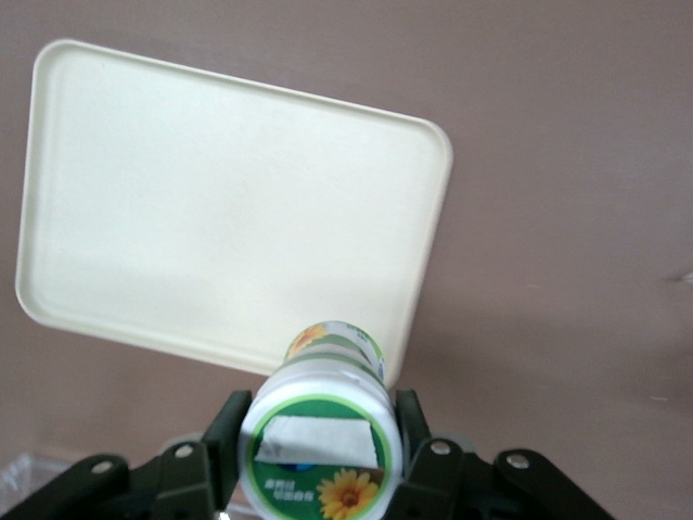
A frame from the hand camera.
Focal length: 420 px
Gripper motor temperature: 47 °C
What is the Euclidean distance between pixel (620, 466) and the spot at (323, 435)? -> 449 millimetres.
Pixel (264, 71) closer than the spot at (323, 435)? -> No.
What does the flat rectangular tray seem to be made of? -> Probably plastic
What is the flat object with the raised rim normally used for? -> It is normally used for holding or carrying things.
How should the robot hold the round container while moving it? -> Firmly, without squeezing too hard
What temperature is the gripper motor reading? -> 47 °C
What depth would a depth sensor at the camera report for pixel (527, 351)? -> 412 millimetres.
